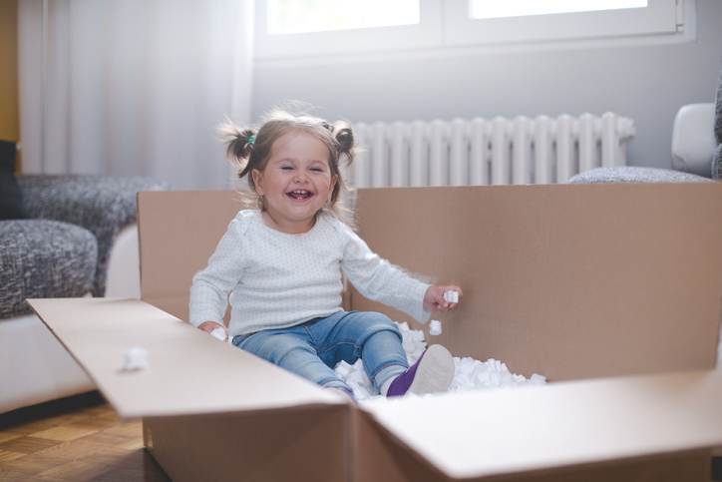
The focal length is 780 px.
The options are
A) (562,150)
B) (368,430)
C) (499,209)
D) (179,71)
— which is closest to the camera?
(368,430)

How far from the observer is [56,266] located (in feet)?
4.30

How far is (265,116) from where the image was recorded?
4.31 feet

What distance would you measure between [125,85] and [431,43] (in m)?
0.87

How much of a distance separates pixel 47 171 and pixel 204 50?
1.94 feet

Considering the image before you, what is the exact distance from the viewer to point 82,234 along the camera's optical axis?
142 cm

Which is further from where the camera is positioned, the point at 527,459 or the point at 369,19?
the point at 369,19

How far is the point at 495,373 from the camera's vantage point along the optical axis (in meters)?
1.09

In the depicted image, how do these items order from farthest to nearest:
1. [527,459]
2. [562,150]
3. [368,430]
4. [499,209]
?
[562,150], [499,209], [368,430], [527,459]

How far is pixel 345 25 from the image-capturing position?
210 centimetres

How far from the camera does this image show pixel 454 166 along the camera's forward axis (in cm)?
190

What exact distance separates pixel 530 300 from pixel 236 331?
1.42 feet

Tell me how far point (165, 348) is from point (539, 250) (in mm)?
524

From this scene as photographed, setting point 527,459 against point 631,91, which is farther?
point 631,91

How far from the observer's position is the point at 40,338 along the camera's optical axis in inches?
51.6

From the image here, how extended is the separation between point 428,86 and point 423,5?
0.68 feet

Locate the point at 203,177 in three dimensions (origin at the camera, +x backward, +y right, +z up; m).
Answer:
(-2.12, -0.43, 0.17)

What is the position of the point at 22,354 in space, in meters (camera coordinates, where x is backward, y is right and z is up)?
(-1.27, -0.55, -0.18)

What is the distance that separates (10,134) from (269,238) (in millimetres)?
1514

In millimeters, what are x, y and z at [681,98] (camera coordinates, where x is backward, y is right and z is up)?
(-1834, 751, 334)

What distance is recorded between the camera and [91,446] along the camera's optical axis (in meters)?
1.15

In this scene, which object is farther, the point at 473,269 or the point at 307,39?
the point at 307,39

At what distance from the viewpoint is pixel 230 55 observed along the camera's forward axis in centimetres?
208
